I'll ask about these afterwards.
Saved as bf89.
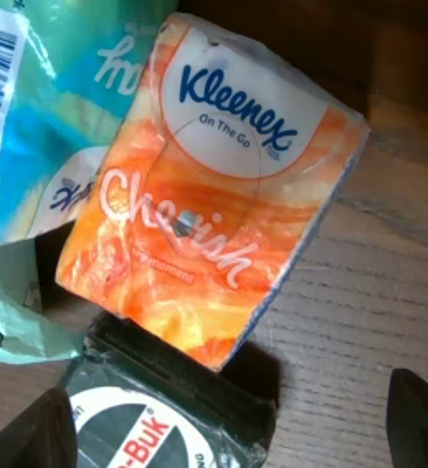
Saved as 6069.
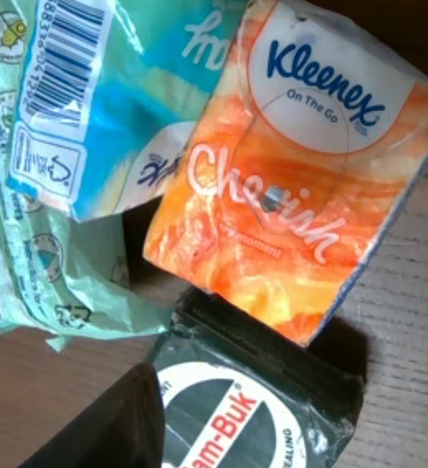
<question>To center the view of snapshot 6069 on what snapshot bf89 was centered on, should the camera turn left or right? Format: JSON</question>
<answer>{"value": "right"}</answer>
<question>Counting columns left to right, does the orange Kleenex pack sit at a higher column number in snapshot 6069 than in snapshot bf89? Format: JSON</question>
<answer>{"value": "yes"}</answer>
